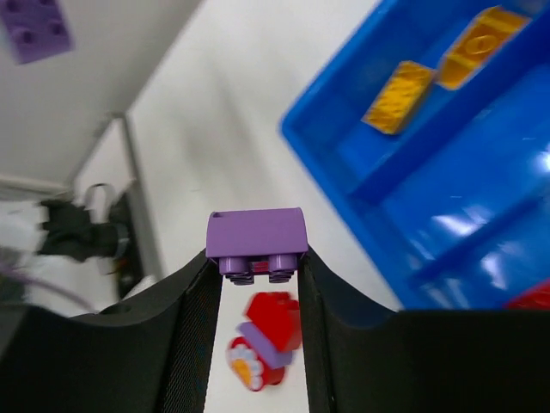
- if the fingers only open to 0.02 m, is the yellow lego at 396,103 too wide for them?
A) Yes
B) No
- A
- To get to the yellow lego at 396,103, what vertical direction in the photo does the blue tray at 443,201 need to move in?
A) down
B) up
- B
